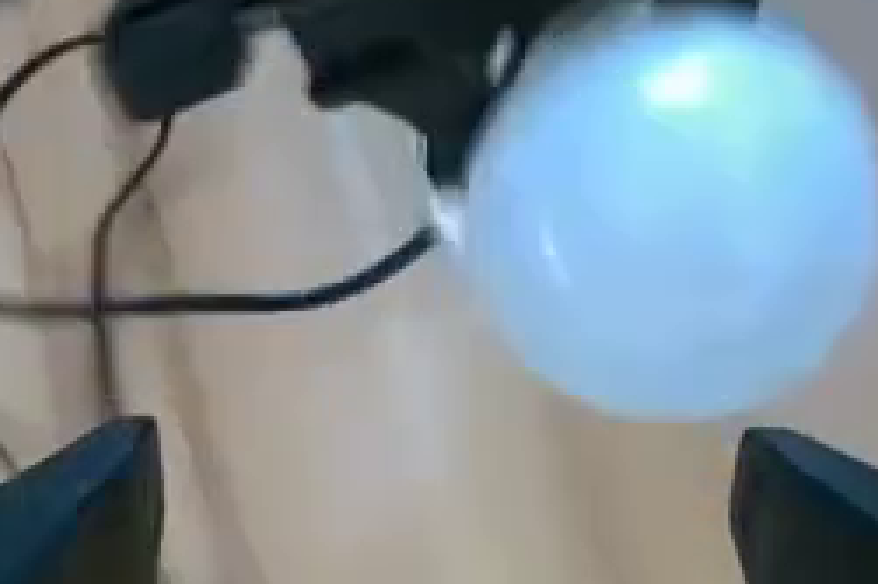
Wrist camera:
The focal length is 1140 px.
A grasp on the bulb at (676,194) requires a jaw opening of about 5.8 centimeters.
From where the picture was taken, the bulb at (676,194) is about 15.4 centimeters away.
